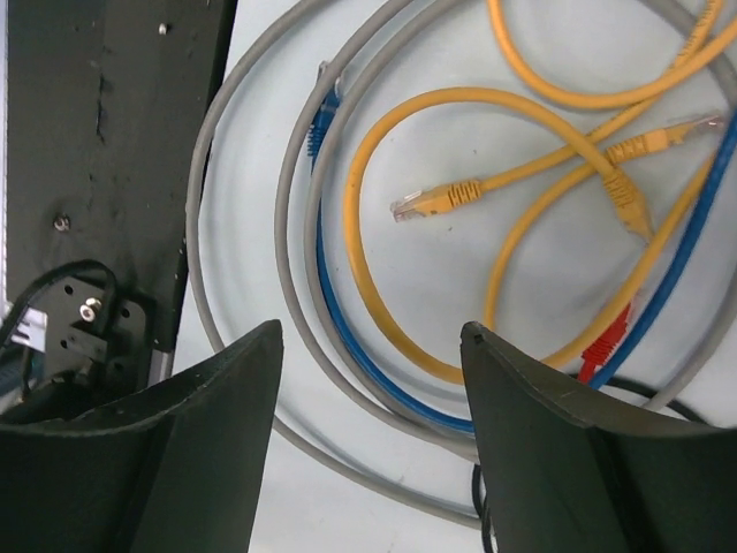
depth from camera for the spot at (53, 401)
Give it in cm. Approx. 26.9cm
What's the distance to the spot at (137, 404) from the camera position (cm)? Approx. 8.1cm
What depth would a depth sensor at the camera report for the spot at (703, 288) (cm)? Approx. 21.8cm
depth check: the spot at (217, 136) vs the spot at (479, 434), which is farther The spot at (217, 136)
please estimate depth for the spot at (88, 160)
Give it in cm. Approx. 25.5cm
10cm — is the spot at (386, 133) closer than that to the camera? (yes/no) No
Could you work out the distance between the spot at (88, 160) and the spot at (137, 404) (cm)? Approx. 23.1cm
